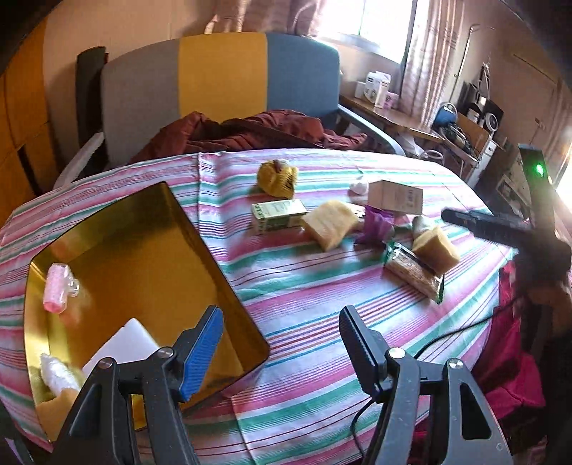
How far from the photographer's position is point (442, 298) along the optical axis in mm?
245

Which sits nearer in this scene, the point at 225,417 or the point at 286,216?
the point at 225,417

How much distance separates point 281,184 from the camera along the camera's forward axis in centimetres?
33.4

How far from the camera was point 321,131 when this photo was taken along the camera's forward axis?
60.2 cm

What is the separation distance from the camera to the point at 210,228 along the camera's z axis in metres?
0.30

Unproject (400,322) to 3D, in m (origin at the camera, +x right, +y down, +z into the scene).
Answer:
(0.148, 0.089, 0.233)

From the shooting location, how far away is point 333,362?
19.8 centimetres

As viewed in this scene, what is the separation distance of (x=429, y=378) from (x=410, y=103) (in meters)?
1.75

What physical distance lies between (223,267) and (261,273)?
5.0 centimetres

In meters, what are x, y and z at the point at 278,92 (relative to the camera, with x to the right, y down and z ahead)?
(-0.012, -0.697, 0.792)

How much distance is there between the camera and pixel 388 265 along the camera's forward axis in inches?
11.10

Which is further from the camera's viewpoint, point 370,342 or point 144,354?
point 144,354

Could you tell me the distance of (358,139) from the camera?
2.181 feet

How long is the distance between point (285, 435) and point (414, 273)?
25.5 cm

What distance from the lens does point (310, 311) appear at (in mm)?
235

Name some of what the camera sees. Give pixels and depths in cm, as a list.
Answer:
- striped cloth [304, 286]: 25.4 cm

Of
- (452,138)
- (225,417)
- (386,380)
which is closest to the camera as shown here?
(386,380)

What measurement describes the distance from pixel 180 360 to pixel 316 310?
0.600 ft
